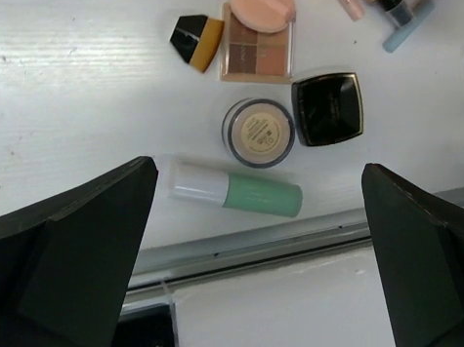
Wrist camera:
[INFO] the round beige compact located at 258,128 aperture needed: 6 centimeters.
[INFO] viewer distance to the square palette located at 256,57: 35 centimeters.
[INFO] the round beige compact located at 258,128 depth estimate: 33 centimeters.
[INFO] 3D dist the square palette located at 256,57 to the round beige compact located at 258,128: 7 centimeters.
